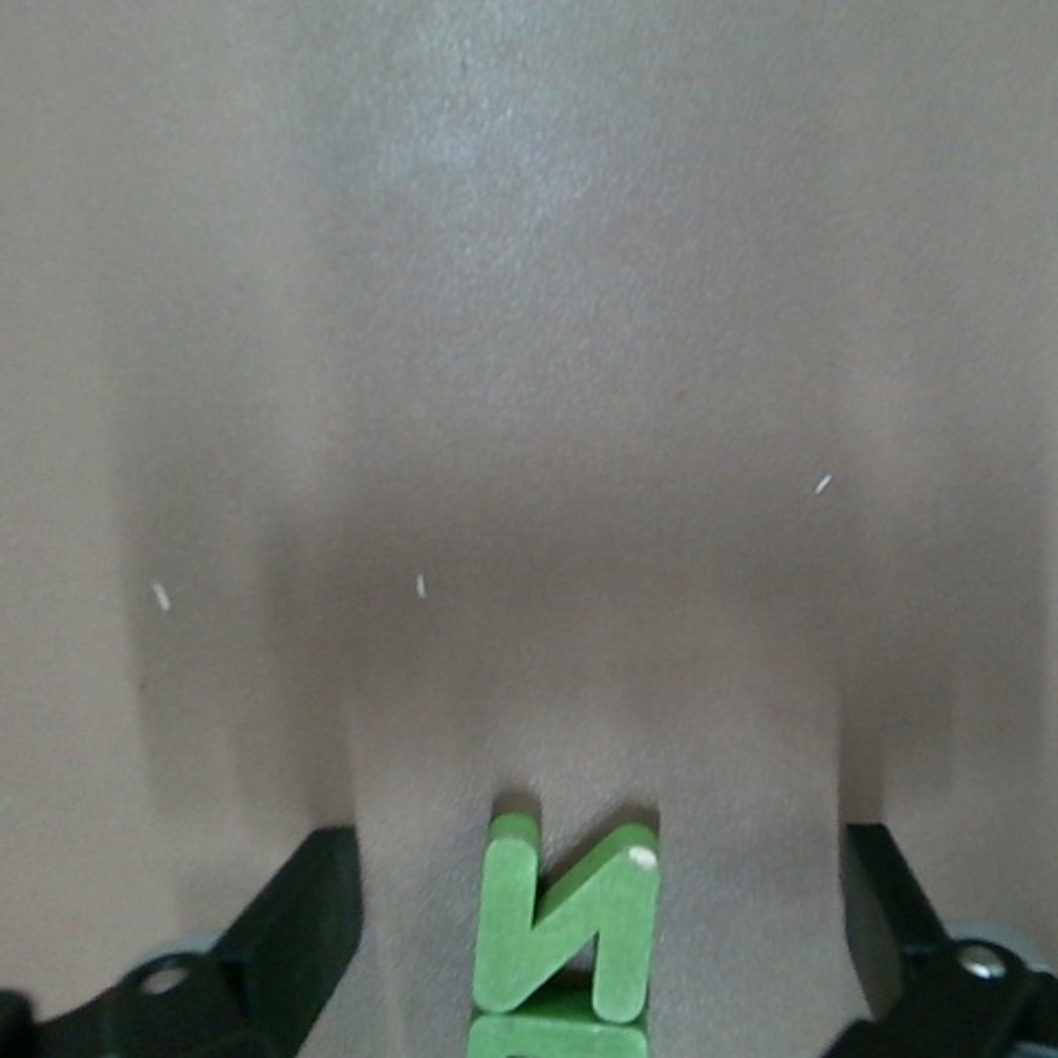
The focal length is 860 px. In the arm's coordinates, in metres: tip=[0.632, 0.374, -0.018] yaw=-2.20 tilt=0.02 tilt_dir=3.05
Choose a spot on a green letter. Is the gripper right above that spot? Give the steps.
Green letter: at (605, 898)
Going straight down, the gripper lands at: (601, 843)
Offset right in the picture ≈ 0.002 m
Offset up in the picture ≈ 0.003 m
Picture right, in the arm's axes = (cos(yaw), sin(yaw)) = (cos(-2.20), sin(-2.20)) = (-0.589, -0.808)
Picture up, in the arm's axes = (-sin(yaw), cos(yaw)) = (0.808, -0.589)
Move = offset right × picture right + offset up × picture up = 0.002 × (-0.589, -0.808) + 0.003 × (0.808, -0.589) = (0.001, -0.003) m
Goal = tip + move = (0.632, 0.374) + (0.001, -0.003) = (0.633, 0.371) m
Length of the move = √(0.001² + (-0.003)²) = 0.003 m
Lined up (within 0.02 m)? 0.003 < 0.02, so yes
